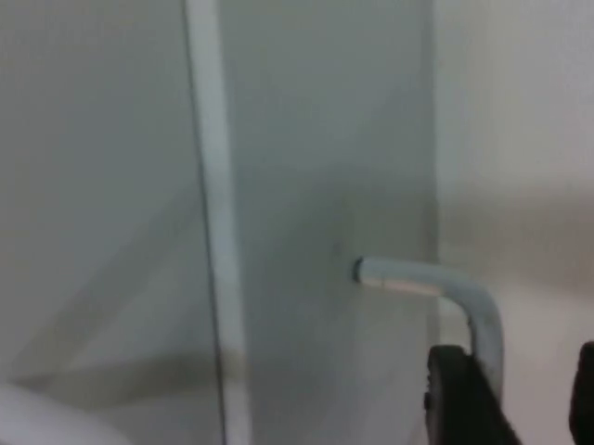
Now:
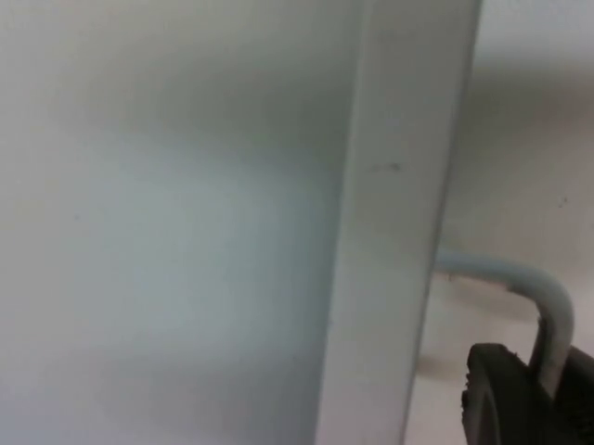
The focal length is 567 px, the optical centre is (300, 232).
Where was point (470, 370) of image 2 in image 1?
on the gripper
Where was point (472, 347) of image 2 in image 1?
on the gripper
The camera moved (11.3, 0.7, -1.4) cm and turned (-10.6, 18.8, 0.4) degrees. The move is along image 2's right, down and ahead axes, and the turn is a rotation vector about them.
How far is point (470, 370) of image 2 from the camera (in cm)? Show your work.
Match in image 1: it moves with the camera, so can't triangulate
Estimated depth ≈ 13.4 cm
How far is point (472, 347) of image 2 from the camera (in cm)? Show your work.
Match in image 1: it moves with the camera, so can't triangulate
Estimated depth ≈ 14.2 cm
